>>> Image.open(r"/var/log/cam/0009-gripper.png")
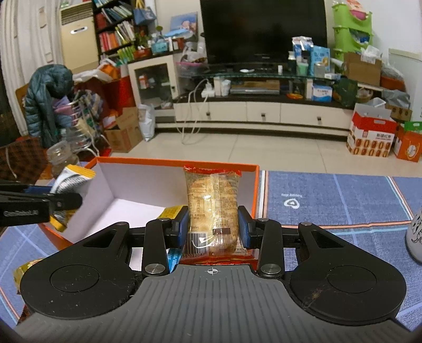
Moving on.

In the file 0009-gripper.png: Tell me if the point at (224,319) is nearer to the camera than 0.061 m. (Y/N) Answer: Y
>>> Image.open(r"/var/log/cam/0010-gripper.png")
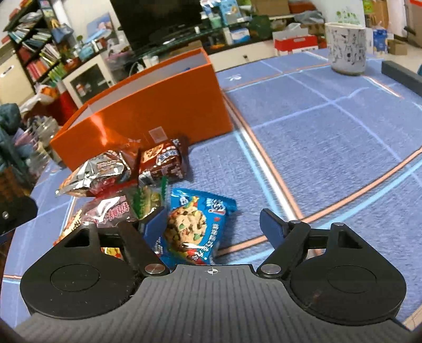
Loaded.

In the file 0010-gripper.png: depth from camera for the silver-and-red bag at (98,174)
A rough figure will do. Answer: About 0.18 m from the camera.
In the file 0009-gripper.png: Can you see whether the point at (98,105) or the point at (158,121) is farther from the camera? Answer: The more distant is the point at (158,121).
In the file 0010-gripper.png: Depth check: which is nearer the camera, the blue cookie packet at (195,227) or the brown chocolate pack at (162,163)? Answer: It looks like the blue cookie packet is nearer.
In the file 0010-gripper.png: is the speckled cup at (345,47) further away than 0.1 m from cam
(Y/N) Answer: Y
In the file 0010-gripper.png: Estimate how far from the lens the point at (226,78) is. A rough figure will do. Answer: Maybe 0.45 m.
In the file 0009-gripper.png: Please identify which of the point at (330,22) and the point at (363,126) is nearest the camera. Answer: The point at (363,126) is closest.
